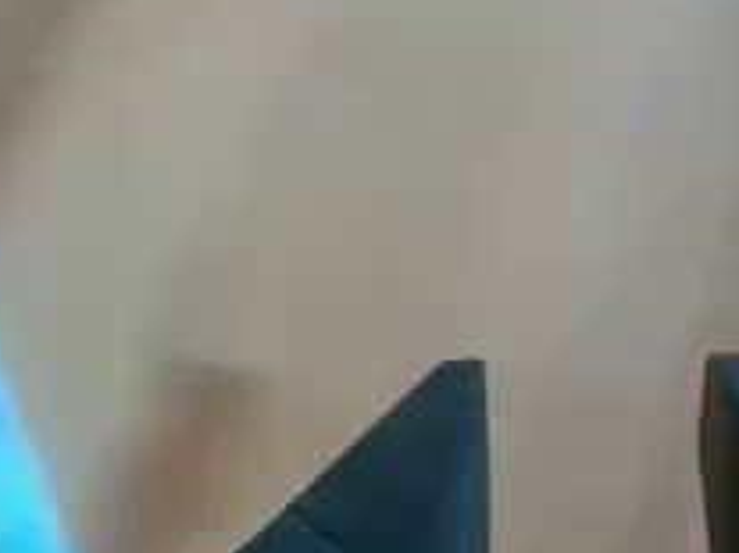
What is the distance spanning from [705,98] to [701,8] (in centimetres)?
1.6

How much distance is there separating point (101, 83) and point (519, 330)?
0.083m

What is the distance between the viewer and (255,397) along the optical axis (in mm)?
195

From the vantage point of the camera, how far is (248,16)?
0.202m

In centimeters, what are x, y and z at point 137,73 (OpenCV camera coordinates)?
(-3.9, -3.5, 20.3)

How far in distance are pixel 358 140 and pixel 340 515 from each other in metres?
0.129

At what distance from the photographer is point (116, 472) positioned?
196mm

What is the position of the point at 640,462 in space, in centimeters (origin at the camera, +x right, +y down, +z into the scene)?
(4.5, 3.0, 18.8)

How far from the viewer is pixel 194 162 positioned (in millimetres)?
200

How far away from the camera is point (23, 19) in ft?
0.674

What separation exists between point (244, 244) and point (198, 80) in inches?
1.17

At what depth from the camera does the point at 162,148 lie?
7.91 inches

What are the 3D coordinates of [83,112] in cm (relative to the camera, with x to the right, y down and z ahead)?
(-4.8, -2.8, 20.3)

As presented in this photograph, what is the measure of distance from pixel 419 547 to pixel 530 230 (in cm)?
12.9

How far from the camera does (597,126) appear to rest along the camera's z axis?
0.195m

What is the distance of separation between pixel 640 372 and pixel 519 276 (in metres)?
0.026

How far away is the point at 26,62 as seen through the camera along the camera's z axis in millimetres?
205

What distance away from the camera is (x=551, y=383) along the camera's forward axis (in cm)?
19.1
